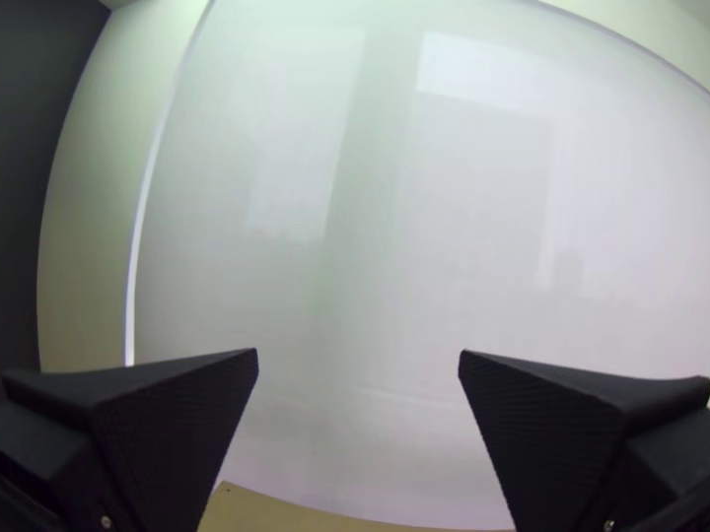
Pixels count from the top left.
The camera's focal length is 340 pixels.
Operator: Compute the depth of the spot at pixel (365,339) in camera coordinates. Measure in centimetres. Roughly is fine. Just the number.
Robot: 65
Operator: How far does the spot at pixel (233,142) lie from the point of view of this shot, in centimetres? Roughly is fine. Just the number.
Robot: 70
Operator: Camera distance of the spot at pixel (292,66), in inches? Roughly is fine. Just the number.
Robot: 27
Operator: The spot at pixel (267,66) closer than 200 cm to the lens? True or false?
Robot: True.
